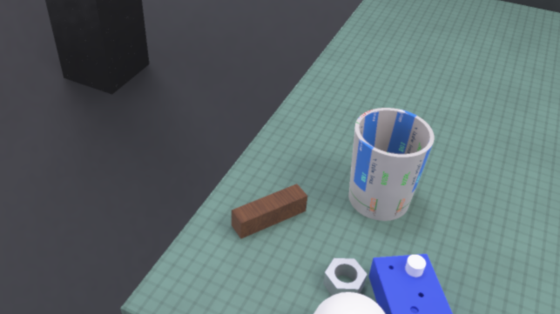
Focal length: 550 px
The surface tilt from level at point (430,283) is 0 degrees.
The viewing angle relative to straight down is 48 degrees.
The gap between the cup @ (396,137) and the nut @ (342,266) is 6.9 centimeters.
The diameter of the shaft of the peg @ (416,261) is 1.5 centimeters.
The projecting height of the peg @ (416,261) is 1.1 centimeters.
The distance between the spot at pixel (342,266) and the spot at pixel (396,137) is 15.0 centimeters.
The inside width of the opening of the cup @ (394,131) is 6.7 centimeters.
